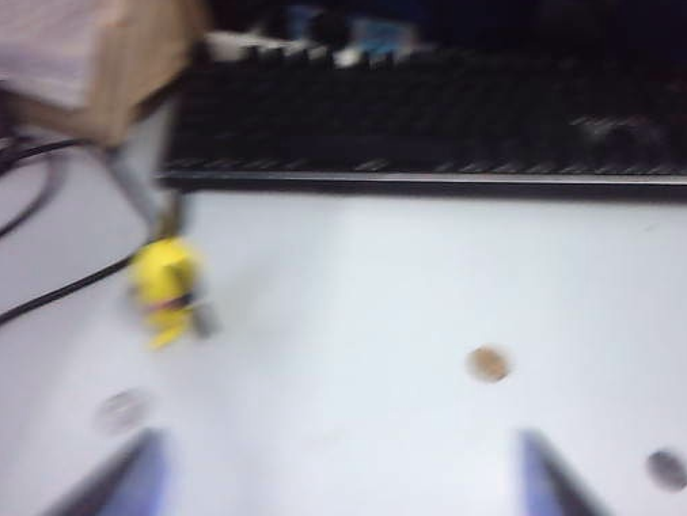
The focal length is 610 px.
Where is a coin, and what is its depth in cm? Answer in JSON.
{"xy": [489, 364], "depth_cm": 31.6}
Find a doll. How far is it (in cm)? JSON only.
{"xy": [169, 287], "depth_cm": 27.5}
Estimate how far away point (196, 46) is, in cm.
46.2
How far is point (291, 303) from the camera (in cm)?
33.1
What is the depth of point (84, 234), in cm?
35.2
